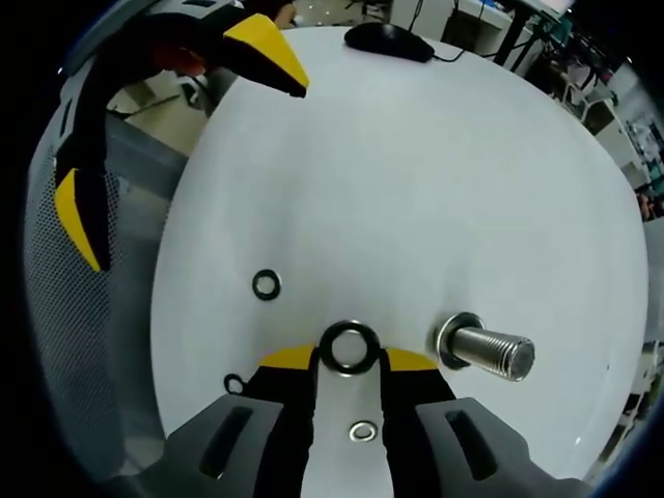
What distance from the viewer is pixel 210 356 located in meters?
0.122

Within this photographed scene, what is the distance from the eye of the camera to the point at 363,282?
131 millimetres

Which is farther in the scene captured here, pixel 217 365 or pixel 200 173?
pixel 200 173

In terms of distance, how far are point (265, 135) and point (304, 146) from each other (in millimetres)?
39

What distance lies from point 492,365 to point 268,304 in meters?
0.126

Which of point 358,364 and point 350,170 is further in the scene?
point 350,170

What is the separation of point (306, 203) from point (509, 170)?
0.181 metres

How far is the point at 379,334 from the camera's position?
12.5cm

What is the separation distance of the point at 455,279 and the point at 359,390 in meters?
0.094

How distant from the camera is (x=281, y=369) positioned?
0.078m

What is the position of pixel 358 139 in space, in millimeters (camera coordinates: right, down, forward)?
(14, -86, 151)

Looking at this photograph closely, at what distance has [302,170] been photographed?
146mm

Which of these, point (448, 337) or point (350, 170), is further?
point (350, 170)

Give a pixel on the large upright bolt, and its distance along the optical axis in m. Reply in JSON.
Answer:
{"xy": [487, 352], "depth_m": 0.074}

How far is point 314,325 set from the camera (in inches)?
4.98

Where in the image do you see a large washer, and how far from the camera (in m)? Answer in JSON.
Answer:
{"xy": [350, 348], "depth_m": 0.123}

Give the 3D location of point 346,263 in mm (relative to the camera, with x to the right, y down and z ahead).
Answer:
(4, 6, 133)

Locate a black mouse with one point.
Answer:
(384, 39)

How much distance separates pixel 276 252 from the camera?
135 millimetres

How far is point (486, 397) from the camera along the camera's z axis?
0.112 meters
